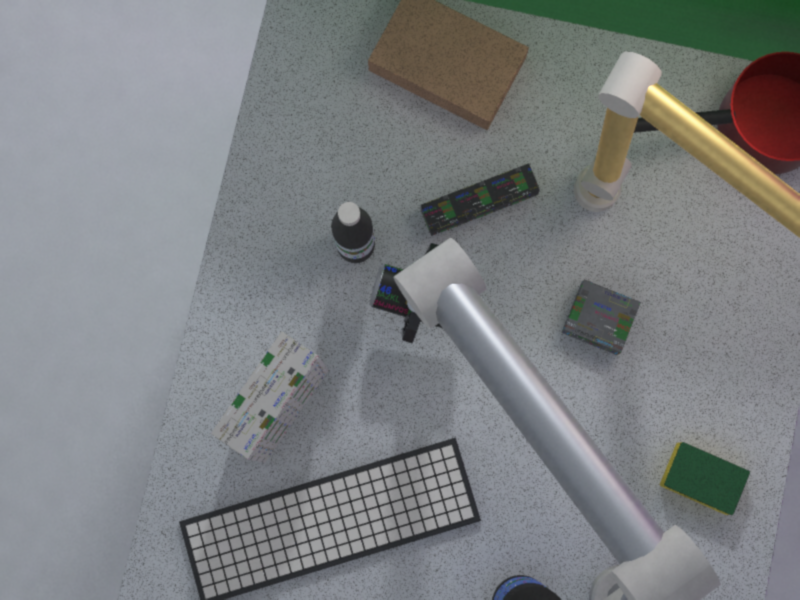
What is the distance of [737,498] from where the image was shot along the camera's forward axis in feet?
6.16

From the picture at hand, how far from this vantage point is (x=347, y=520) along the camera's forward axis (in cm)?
189.8

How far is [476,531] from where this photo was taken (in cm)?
191.2

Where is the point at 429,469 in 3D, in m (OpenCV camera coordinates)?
(0.044, 0.254, 1.909)

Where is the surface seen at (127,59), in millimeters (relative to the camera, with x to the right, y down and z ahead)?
(-617, -544, 2877)

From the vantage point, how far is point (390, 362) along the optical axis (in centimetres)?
195.0

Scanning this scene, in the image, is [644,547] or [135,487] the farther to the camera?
[135,487]

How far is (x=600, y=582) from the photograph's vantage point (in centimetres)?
186.5

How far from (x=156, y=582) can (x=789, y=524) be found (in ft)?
4.75

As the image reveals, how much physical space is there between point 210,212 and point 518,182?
41.75 inches

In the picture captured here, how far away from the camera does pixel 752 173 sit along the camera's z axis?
4.995 feet

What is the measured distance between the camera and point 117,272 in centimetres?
280.6

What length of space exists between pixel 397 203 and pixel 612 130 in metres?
0.45

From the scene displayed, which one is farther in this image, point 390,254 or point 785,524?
point 785,524

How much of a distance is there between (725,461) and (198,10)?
1646 millimetres

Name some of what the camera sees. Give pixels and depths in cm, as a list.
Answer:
- bottle (353,233): 180.4 cm
- sponge (705,478): 188.2 cm

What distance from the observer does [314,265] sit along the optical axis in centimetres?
197.2

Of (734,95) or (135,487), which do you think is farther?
(135,487)
